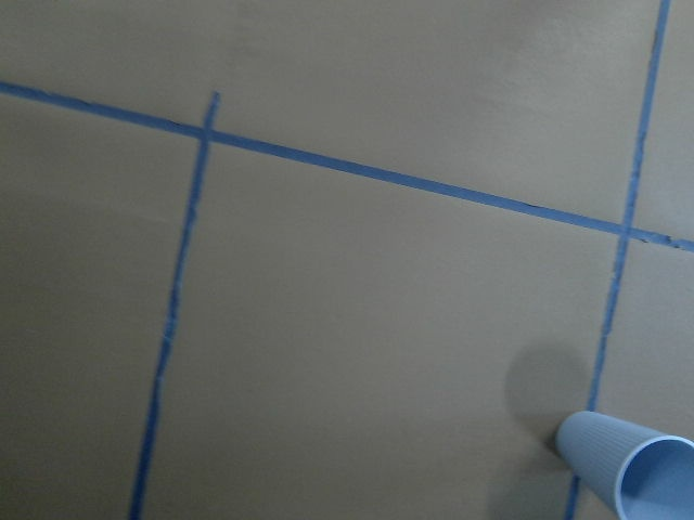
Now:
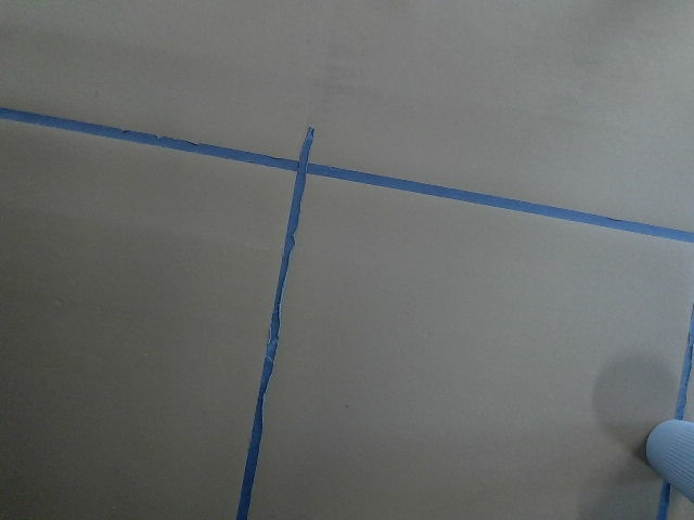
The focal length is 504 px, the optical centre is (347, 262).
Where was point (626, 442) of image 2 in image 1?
[537, 432]
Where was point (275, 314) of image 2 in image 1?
[172, 292]
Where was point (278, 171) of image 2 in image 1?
[179, 138]
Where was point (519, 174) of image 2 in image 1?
[437, 154]
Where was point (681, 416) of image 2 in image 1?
[592, 408]
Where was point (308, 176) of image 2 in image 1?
[212, 144]
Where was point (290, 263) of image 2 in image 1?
[189, 238]
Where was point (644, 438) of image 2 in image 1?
[555, 428]
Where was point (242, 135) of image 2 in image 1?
[141, 98]
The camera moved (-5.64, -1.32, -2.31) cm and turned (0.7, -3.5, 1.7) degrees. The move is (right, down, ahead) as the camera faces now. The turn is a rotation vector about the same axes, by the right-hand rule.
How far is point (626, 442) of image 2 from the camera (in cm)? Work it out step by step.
In image 1: (537, 432)
Lens distortion: small
Corrected for the turn = (537, 432) rotated by (-0.7, 3.5, -1.7) degrees = (579, 437)
Disparity in x = 579 - 626 = -47 px
Pixels from centre = 579 - 347 = 232 px
Depth = (focal length × move right - pixels from centre × move ahead) / disparity = (504 × (-5.64) - 232 × (-2.31)) / (-47) = (-2842.56 - (-535.92)) / (-47) = -2306.64 / (-47) = 49.1 cm
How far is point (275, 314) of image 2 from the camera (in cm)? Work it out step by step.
In image 1: (172, 292)
Lens distortion: small
Corrected for the turn = (172, 292) rotated by (-0.7, 3.5, -1.7) degrees = (207, 302)
Disparity in x = 207 - 275 = -68 px
Pixels from centre = 207 - 347 = -140 px
Depth = (focal length × move right - pixels from centre × move ahead) / disparity = (504 × (-5.64) - (-140) × (-2.31)) / (-68) = (-2842.56 - 323.4) / (-68) = -3165.96 / (-68) = 46.6 cm
